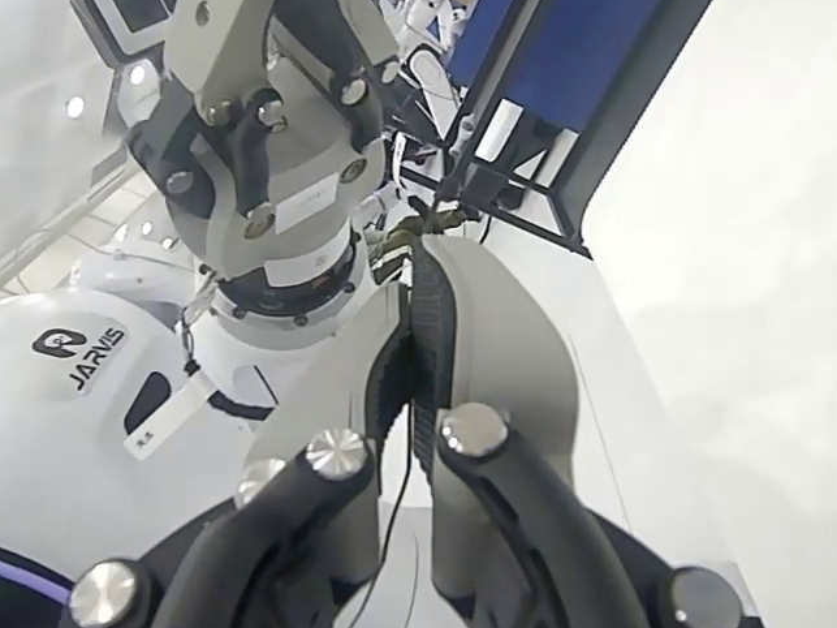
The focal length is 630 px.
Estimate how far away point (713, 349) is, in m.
0.510
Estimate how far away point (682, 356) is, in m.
0.545
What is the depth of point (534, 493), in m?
0.083
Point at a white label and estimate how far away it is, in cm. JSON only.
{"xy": [296, 209], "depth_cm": 20.9}
